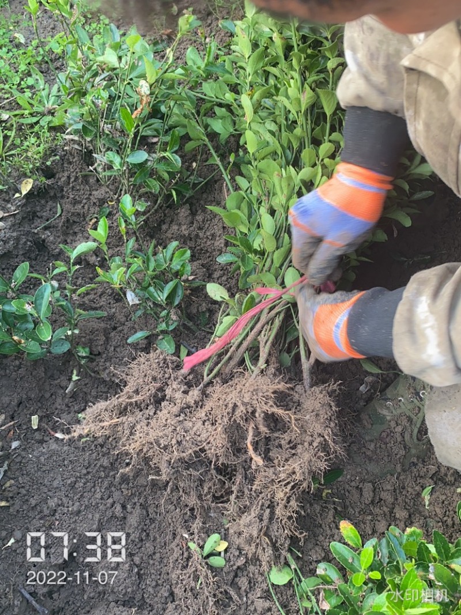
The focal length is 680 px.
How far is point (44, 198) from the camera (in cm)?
97.0
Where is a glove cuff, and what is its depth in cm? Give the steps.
Position in the image: (374, 322)
Edges: (365, 356), (383, 288)
Span in the image = √((383 − 365)² + (356 − 288)²) = 70 px
Real span ≈ 7.3 cm
Depth = focal length × real span / span in the image = 680 × 7.3 / 70 = 70.9 cm
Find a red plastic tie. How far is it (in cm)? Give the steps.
Position in the image: (238, 326)
Edges: (184, 370), (305, 275)
Span in the image = √((305 − 184)² + (370 − 275)²) = 154 px
Real span ≈ 17.7 cm
Depth = focal length × real span / span in the image = 680 × 17.7 / 154 = 78.2 cm
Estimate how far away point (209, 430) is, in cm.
75.9
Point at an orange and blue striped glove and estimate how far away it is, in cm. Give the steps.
Position in the image: (335, 219)
Edges: (297, 268), (372, 171)
Span in the image = √((372 − 297)² + (268 − 171)²) = 123 px
Real span ≈ 13.4 cm
Depth = focal length × real span / span in the image = 680 × 13.4 / 123 = 74.1 cm
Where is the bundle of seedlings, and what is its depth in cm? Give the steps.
Position in the image: (223, 444)
Edges: (99, 402), (312, 481)
Span in the image = √((312 − 99)² + (481 − 402)²) = 227 px
Real span ≈ 25.6 cm
Depth = focal length × real span / span in the image = 680 × 25.6 / 227 = 76.7 cm
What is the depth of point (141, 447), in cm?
77.7
